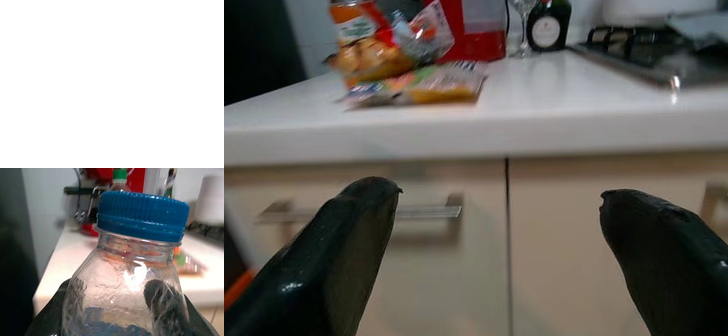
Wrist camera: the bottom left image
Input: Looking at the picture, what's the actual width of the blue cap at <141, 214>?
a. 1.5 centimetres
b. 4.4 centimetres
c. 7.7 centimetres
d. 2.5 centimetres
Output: a
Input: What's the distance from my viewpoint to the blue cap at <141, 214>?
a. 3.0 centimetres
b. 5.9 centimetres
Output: b
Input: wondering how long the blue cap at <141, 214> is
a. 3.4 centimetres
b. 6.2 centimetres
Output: a
